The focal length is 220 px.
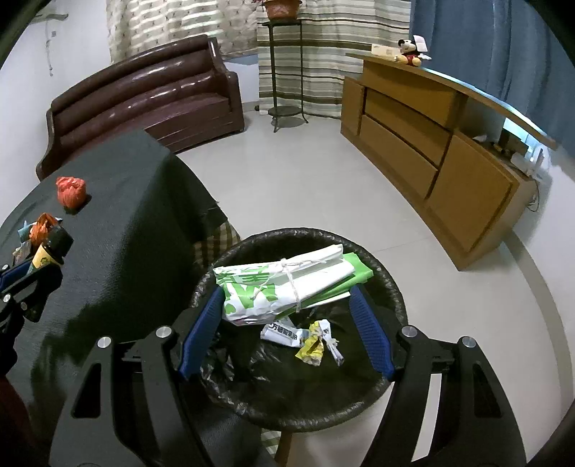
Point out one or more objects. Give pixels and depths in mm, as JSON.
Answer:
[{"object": "bin", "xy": [395, 298], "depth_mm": 226}]

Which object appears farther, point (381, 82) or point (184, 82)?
point (184, 82)

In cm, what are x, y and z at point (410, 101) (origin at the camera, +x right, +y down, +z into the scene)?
(53.1, -57.0, 73.1)

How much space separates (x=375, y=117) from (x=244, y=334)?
4.127 feet

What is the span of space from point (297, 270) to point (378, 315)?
0.05 meters

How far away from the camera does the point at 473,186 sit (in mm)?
582

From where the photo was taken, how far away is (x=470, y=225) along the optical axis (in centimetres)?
63.8

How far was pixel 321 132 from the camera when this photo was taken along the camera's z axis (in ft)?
5.27

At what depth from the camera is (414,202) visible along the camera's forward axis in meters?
0.98

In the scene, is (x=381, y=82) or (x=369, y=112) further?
(x=369, y=112)

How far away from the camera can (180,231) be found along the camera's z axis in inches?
11.01

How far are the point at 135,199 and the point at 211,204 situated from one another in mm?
166

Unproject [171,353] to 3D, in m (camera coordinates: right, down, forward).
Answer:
(-0.041, 0.042, 0.062)

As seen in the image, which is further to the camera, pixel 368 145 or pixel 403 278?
pixel 368 145

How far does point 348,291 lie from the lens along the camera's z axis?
0.381 ft

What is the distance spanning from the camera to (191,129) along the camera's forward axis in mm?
1446

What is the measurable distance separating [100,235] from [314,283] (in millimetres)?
214

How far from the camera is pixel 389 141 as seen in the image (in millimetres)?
1027
